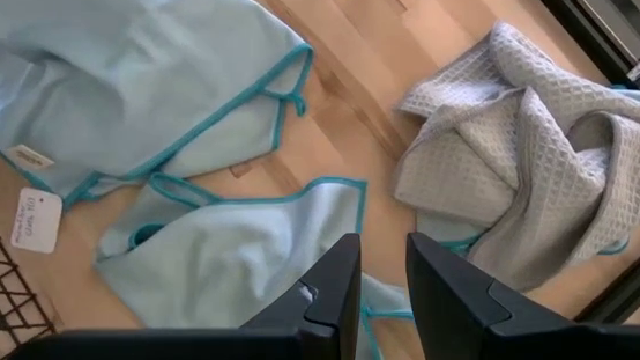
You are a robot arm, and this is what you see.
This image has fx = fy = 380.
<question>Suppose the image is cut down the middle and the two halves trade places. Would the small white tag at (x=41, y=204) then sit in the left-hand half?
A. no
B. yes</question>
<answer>A</answer>
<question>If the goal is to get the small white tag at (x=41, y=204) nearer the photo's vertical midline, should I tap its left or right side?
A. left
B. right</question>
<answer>A</answer>
